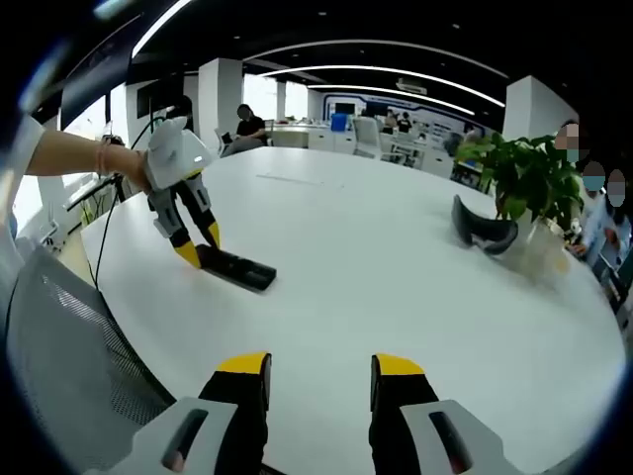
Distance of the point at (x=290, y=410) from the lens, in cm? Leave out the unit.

14.3

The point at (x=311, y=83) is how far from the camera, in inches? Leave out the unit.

197.2

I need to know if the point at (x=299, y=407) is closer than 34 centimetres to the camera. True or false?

true

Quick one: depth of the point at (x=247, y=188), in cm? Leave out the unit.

55.2

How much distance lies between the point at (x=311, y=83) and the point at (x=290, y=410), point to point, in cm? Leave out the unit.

740.2

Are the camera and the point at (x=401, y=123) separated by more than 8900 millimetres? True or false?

false

